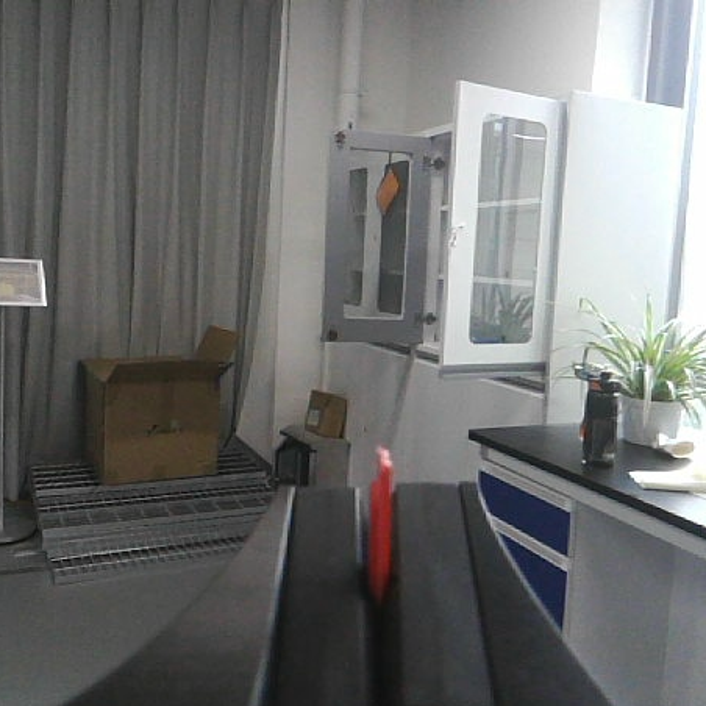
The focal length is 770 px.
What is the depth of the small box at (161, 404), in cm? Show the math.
Real size ~ 52.3 cm
Endpoints: (159, 356), (165, 478)
Apparent size = sqrt((165 - 159)**2 + (478 - 356)**2) = 122 px
Distance from the camera = focal length * real size / apparent size = 770 * 52.3 / 122 = 330.1 cm
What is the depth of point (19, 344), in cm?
340.8
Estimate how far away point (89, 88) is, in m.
3.433
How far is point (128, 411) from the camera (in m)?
3.131
